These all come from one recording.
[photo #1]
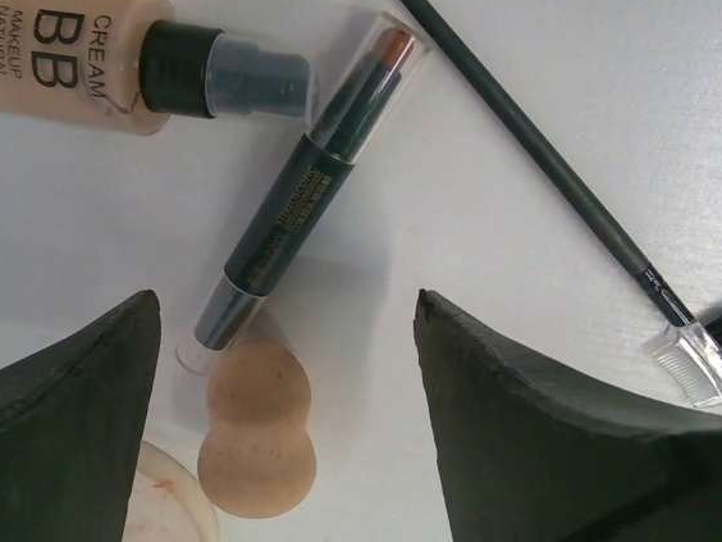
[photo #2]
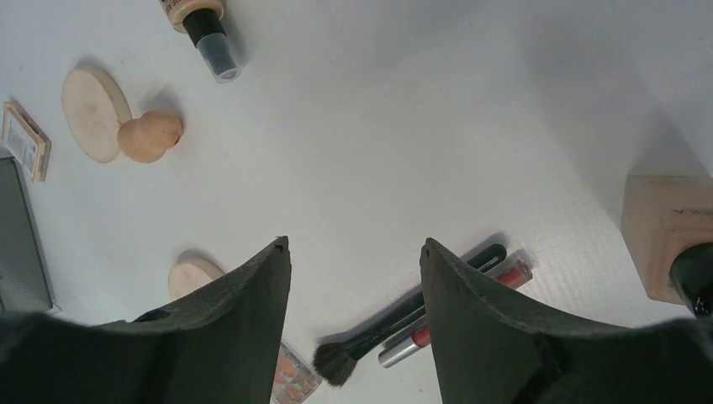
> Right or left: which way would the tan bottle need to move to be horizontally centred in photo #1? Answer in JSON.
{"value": "right"}
